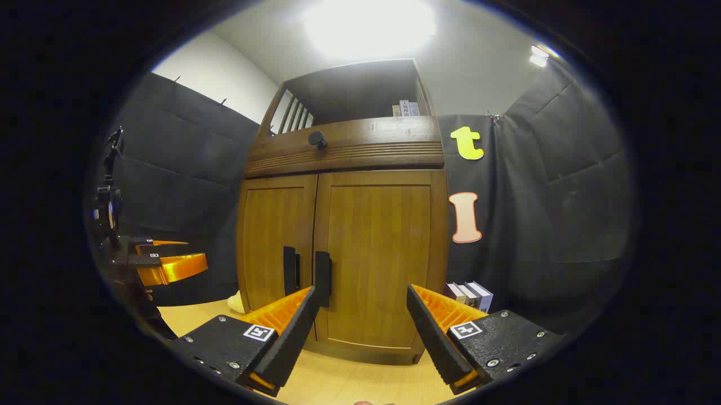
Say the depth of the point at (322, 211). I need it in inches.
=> Approximately 14.8 in.
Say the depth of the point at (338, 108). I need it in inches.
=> Approximately 32.0 in.
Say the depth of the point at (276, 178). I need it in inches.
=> Approximately 16.7 in.
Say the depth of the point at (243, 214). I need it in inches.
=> Approximately 17.2 in.
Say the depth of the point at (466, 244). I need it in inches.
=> Approximately 30.0 in.
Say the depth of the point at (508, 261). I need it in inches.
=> Approximately 24.2 in.
